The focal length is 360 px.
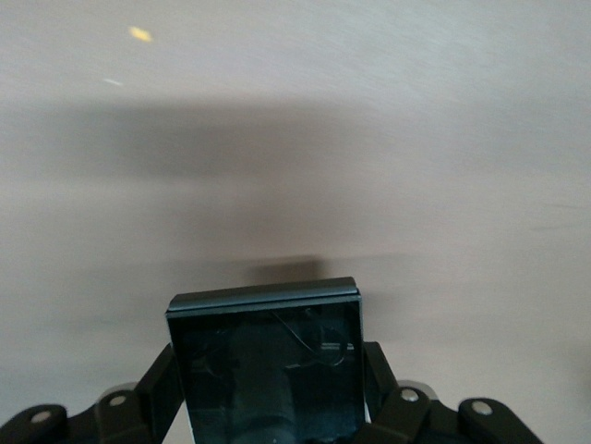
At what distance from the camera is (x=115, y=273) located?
0.172 meters

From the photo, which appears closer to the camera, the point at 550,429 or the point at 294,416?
the point at 294,416

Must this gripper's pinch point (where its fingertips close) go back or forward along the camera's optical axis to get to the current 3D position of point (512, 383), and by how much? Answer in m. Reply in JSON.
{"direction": "forward", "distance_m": 0.031}

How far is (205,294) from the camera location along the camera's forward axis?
0.461 ft

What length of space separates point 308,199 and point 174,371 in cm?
8.9

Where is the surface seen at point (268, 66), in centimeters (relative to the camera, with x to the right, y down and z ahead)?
(-1.2, -6.3, 14.3)

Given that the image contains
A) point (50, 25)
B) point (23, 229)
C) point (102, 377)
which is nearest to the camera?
point (50, 25)

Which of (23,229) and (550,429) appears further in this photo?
(550,429)

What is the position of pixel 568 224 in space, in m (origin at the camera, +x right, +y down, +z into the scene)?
(0.126, 0.000, 0.165)

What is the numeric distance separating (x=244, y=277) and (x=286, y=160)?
0.061 meters

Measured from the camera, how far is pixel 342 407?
14.4cm

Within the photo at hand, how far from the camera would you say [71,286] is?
175 mm

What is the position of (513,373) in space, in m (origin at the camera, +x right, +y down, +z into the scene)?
(0.118, 0.081, 0.193)

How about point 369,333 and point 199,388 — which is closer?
point 199,388

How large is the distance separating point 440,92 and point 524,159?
1.93 inches

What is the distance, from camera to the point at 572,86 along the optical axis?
0.145 m

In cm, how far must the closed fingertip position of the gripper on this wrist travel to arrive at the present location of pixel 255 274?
3.8

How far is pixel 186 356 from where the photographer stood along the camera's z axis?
136 mm

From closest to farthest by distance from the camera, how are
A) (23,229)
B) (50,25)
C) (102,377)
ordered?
(50,25) < (23,229) < (102,377)

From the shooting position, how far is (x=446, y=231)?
166mm

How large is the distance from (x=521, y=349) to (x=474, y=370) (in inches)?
1.05

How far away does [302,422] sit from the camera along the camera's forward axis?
0.476 ft

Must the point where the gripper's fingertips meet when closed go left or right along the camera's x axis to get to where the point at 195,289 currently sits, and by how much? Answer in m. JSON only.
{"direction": "left", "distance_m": 0.040}

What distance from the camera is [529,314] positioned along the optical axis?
18.1 centimetres

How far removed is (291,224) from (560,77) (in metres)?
0.127

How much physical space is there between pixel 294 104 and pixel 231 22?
39 millimetres

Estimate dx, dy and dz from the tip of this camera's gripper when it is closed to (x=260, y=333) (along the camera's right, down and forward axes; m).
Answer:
(-0.003, -0.018, -0.028)
